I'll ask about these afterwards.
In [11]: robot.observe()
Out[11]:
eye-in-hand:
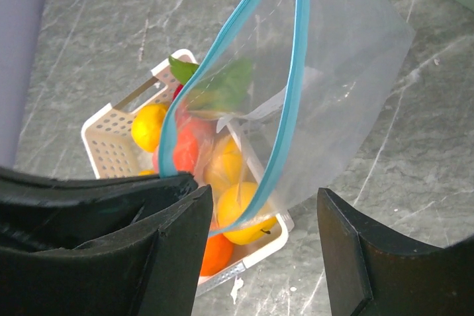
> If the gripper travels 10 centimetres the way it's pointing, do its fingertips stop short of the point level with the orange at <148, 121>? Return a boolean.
True
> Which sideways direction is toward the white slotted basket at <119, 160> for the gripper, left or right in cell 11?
left
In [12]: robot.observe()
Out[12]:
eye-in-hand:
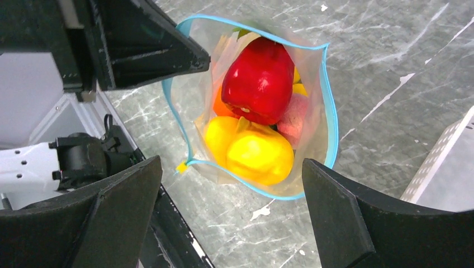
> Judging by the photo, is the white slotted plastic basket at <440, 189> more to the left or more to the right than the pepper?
right
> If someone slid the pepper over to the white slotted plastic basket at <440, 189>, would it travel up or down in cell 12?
down
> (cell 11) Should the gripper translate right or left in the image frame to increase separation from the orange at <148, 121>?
right
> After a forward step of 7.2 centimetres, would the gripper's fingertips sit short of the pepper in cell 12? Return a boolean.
True
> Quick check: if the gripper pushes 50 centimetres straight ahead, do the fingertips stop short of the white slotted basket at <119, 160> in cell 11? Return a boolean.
False
